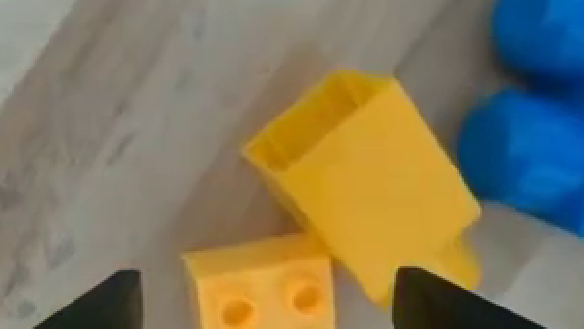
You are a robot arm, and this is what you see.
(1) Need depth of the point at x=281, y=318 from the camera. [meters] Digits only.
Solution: 0.143
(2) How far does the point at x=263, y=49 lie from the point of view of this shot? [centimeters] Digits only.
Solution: 15.0
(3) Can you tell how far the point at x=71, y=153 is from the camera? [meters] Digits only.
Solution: 0.140
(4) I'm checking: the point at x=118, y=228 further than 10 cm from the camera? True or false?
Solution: true
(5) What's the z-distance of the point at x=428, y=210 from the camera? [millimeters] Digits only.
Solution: 138
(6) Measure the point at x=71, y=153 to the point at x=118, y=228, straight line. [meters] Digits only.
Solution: 0.021
